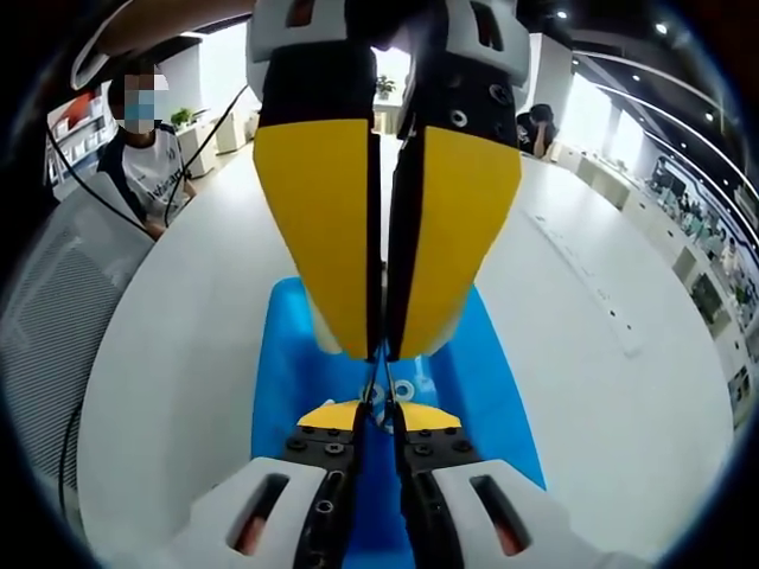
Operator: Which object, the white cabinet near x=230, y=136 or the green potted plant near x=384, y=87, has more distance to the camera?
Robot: the white cabinet
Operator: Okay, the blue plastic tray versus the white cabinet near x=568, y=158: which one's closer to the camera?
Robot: the blue plastic tray
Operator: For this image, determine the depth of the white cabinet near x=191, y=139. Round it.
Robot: 197 cm
